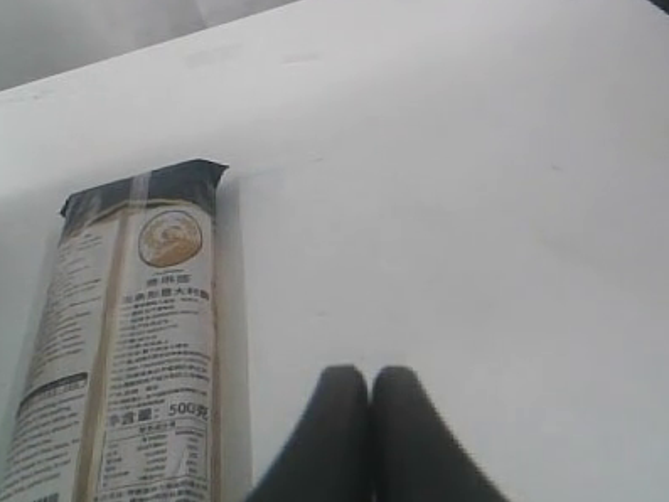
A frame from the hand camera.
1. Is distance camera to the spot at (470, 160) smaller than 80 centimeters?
Yes.
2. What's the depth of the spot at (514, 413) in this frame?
That's 32.3 centimeters.
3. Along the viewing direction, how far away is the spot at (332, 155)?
I'd say 51.0 centimeters.
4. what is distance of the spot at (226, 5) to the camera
Estimated at 77.5 centimeters.
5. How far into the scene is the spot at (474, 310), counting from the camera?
Somewhere near 37.1 centimeters.
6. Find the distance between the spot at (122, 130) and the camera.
Around 62.6 centimeters.
